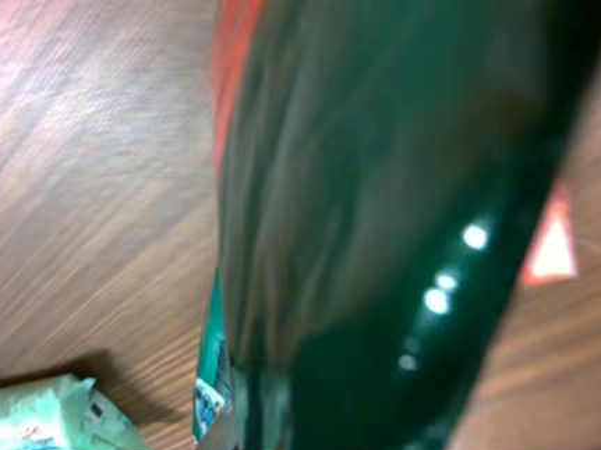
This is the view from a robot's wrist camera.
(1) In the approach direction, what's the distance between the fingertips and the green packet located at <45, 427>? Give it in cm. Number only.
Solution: 10.7
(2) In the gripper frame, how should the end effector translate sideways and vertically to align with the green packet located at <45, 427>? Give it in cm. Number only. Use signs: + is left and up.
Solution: [13.6, -11.6]
